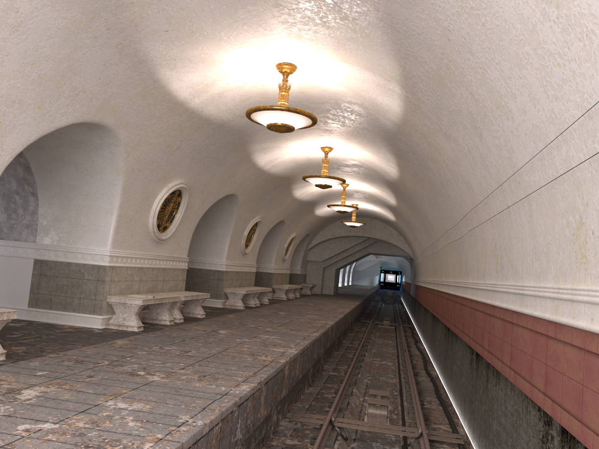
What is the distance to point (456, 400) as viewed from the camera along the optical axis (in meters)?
9.51

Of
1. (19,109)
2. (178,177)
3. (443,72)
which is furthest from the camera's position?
(178,177)

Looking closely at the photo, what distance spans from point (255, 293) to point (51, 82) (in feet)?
34.6

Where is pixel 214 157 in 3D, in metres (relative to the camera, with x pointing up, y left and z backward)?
(1.31, 1.66, -10.45)

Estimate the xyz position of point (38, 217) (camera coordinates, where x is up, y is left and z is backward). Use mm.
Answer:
(117, 4212, -8688)

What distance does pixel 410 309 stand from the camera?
32530mm

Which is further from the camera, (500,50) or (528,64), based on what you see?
(500,50)

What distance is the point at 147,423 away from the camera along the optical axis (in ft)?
12.5

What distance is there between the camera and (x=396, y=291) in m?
47.6

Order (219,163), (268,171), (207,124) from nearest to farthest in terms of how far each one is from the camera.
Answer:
(207,124)
(219,163)
(268,171)

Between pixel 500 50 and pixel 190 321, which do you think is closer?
pixel 500 50

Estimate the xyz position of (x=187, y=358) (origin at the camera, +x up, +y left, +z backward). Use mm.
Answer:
(-1613, 1358, -6482)

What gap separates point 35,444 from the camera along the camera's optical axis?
322 centimetres

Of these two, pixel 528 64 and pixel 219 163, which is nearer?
pixel 528 64

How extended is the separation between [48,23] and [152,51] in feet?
4.68

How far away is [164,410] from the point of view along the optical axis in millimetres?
4189

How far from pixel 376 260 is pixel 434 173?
54.4 meters

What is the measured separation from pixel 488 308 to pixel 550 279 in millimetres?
2644

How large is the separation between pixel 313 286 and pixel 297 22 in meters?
22.1

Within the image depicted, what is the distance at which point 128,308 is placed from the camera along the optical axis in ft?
27.6

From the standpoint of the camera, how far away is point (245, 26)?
637 cm

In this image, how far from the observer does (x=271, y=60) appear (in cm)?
735

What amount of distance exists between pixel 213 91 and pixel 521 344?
18.2 ft
